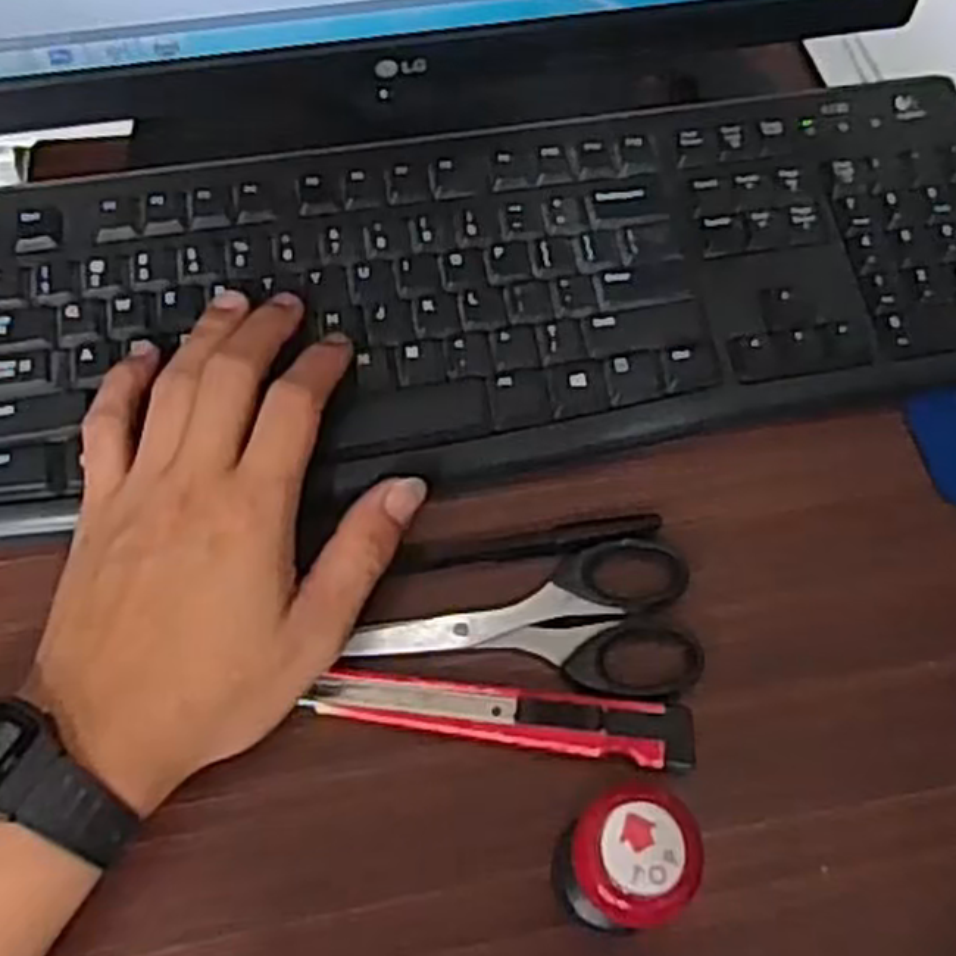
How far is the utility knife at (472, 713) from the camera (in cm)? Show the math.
Opposite edges: (304, 696), (692, 742)
Physical size across the line of sight ≈ 13.5 cm
Size in the image = √((692 - 304)² + (742 - 696)²) = 391 px
Focal length ≈ 1090 px
Distance from the camera = focal length × physical size / size in the image = 1090 × 13.5 / 391 = 37.6 cm
